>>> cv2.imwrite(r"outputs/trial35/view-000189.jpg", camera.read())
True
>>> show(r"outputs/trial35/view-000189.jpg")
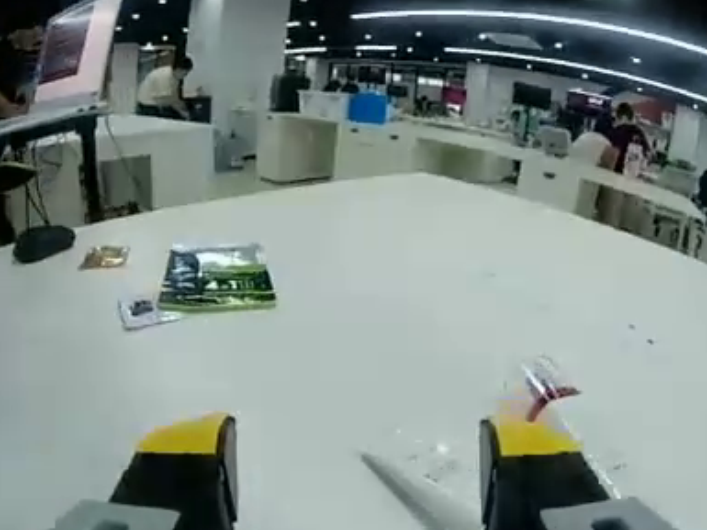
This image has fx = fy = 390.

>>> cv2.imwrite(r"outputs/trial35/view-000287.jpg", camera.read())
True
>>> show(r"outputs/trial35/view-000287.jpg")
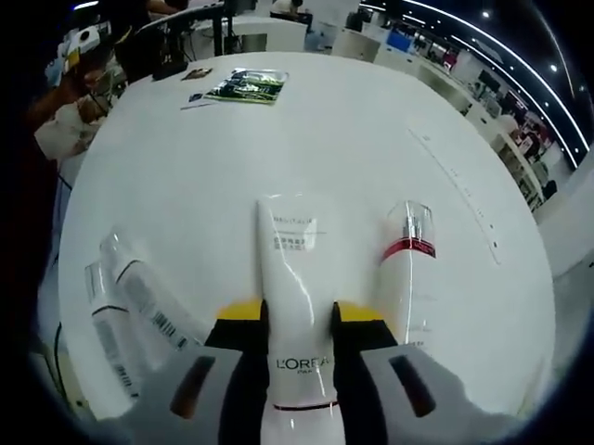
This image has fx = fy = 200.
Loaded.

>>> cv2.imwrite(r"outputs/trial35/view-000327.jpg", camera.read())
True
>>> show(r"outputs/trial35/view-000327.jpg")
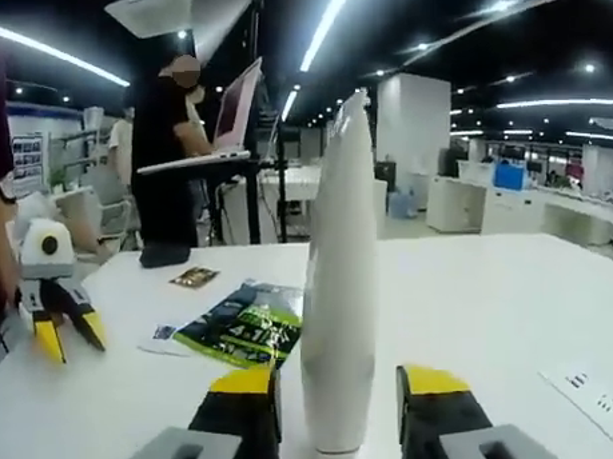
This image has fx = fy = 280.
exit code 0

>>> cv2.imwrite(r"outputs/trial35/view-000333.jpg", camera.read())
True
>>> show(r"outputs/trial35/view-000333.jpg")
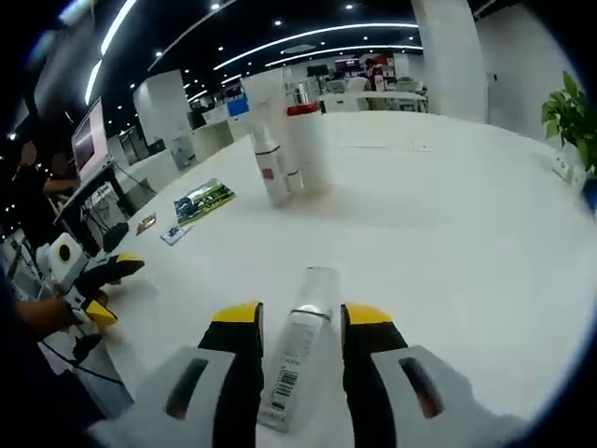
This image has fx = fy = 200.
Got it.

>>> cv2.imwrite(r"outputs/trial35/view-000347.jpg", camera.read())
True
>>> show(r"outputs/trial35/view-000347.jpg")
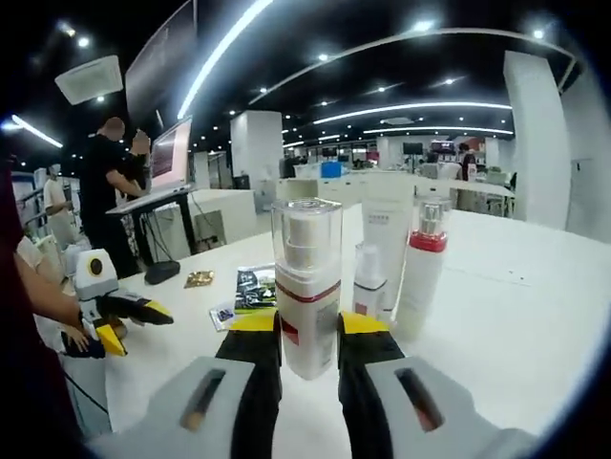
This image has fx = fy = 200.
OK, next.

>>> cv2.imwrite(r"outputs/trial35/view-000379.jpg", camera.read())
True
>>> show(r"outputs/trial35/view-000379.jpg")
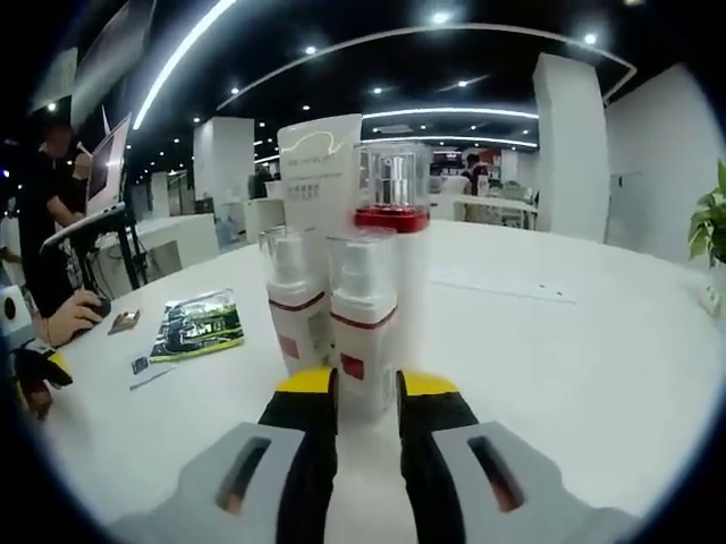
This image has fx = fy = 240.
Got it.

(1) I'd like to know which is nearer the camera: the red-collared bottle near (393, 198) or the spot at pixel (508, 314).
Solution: the red-collared bottle near (393, 198)
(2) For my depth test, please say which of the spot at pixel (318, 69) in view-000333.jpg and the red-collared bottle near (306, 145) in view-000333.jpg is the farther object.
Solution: the spot at pixel (318, 69) in view-000333.jpg
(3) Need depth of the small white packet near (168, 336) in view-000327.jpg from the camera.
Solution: approx. 0.25 m
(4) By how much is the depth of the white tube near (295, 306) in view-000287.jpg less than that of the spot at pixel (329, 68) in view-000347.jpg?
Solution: 2.71 m
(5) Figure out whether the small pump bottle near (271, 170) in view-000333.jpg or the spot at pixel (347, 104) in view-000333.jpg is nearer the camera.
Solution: the small pump bottle near (271, 170) in view-000333.jpg
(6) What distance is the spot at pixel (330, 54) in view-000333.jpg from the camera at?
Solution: approx. 3.80 m
